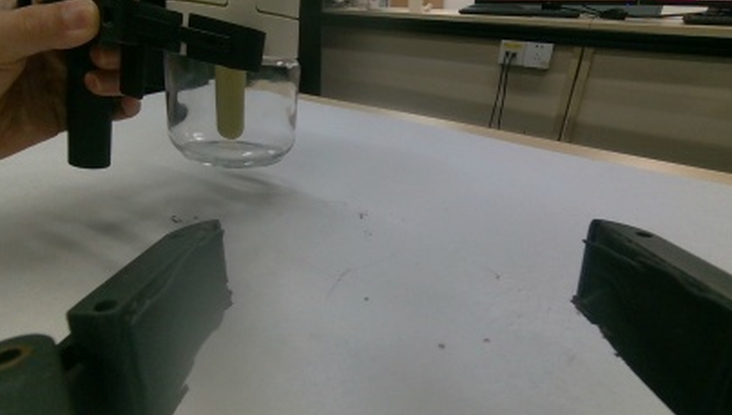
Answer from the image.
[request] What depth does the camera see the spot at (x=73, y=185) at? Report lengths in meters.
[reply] 0.318 m
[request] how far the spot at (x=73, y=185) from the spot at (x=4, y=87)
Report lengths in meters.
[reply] 0.132 m
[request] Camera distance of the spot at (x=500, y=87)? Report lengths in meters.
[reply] 1.433 m
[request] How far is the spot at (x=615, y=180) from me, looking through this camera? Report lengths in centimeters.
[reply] 35.1 cm
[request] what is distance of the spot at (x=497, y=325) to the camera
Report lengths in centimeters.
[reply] 19.4 cm
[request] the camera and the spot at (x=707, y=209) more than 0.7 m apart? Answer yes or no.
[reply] no
